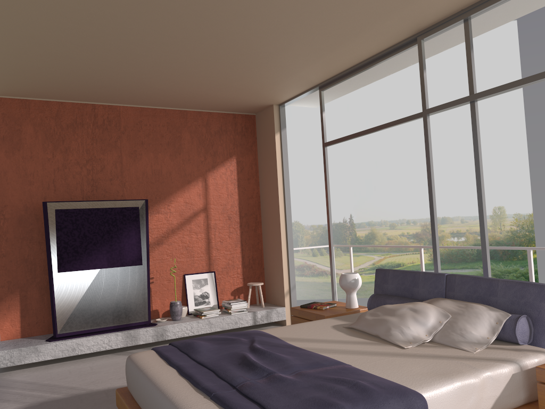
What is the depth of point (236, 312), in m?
6.483
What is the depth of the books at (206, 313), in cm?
632.2
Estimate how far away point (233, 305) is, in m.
6.477
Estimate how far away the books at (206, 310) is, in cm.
632.7
